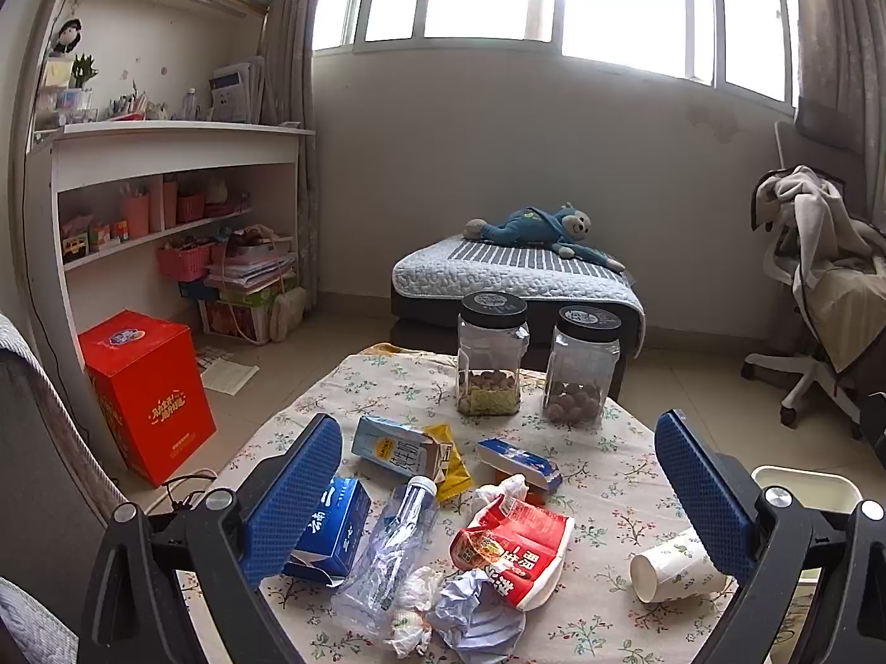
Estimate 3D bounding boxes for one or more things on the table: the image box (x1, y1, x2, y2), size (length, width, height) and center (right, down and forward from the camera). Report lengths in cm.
- clear plastic bottle: [332, 476, 438, 637], [16.0, 4.9, 5.7], [-5.1, 20.1, 31.2] cm
- blue box: [475, 438, 563, 493], [10.3, 4.4, 3.7], [8.7, 16.2, 43.8] cm

